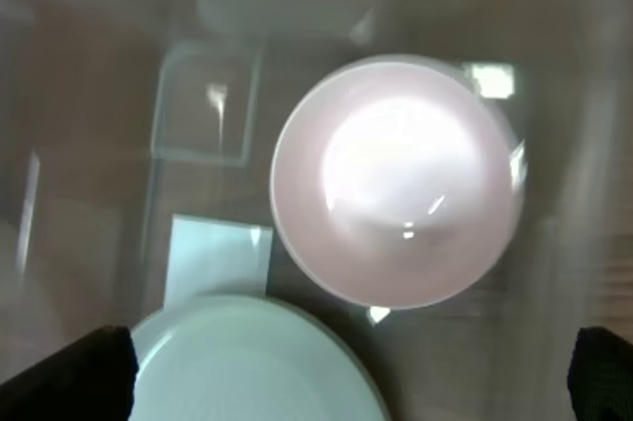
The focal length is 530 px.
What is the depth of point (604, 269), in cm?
29.5
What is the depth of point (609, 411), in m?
0.081
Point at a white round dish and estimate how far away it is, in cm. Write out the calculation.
Location: (394, 197)
Opposite edges: (396, 56), (396, 307)
Size in pixels = 307 - 56 = 251 px
Real size ~ 11.9 cm
Distance = focal length * real size / size in pixels = 530 * 11.9 / 251 = 25.1 cm
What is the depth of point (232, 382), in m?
0.324
